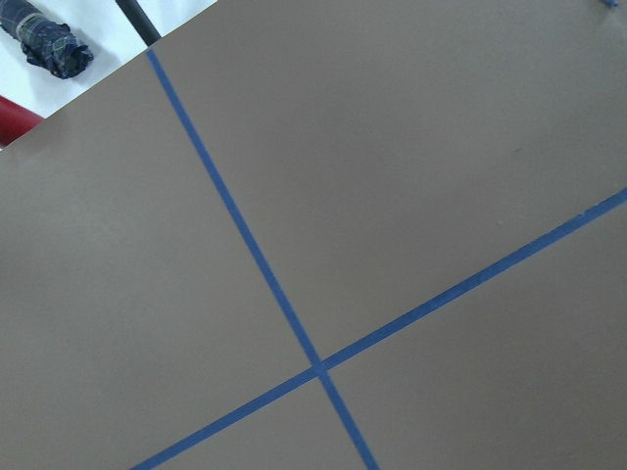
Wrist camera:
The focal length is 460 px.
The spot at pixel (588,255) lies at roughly 38.9 cm from the camera.
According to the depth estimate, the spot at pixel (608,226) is 38.6 cm from the camera.
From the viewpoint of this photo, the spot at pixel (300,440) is 42.4 cm away.
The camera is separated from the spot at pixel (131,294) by 48.9 cm.
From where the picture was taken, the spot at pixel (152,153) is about 50.6 cm away.
